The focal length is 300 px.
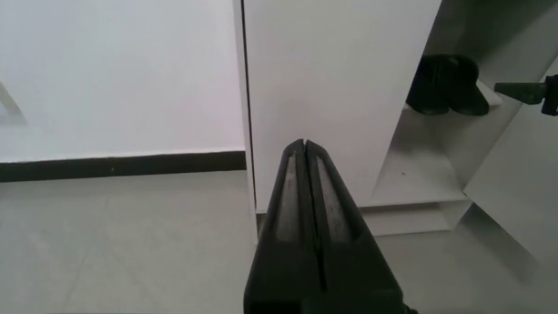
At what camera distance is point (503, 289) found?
585 mm

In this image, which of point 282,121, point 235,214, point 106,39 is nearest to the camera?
point 282,121

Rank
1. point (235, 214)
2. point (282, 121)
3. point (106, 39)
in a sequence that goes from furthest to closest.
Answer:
point (235, 214) > point (106, 39) > point (282, 121)

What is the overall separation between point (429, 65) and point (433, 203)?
1.156ft

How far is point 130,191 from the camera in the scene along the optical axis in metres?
0.681

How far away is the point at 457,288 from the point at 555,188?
27.9cm

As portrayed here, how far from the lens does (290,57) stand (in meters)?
0.345

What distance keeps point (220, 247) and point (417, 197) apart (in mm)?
411

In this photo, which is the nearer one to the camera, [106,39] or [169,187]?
[106,39]

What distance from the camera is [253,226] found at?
0.560m

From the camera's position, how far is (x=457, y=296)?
1.877ft

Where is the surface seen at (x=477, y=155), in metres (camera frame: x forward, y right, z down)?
(0.546, 0.373, -0.003)

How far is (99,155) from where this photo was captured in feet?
2.194

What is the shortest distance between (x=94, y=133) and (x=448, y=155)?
0.770 metres

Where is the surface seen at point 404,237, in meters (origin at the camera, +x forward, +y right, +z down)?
(0.656, 0.283, 0.181)

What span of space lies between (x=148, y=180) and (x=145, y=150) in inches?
2.94

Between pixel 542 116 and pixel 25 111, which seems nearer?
pixel 542 116

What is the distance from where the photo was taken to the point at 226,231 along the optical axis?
2.068 feet

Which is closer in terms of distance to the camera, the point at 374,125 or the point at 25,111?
the point at 374,125

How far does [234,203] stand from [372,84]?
422 millimetres

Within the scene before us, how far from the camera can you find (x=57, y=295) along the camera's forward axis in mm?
531

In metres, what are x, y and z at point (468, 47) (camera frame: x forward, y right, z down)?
(0.554, 0.358, -0.207)

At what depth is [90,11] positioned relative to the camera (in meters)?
0.494
